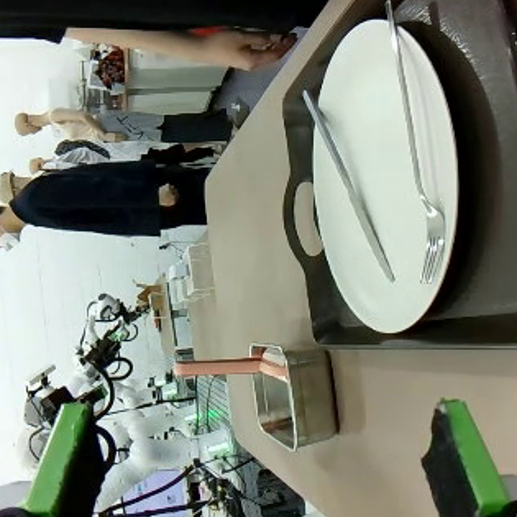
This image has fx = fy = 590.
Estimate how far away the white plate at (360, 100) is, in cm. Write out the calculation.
Actual size ≈ 25.3 cm
Edges: (385, 23), (385, 332)
Apparent size = 332 − 23 = 309 px
Depth = focal length × actual size / apparent size = 590 × 25.3 / 309 = 48.3 cm
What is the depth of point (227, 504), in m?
2.30
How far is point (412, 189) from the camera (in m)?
0.45
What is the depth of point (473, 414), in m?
0.41
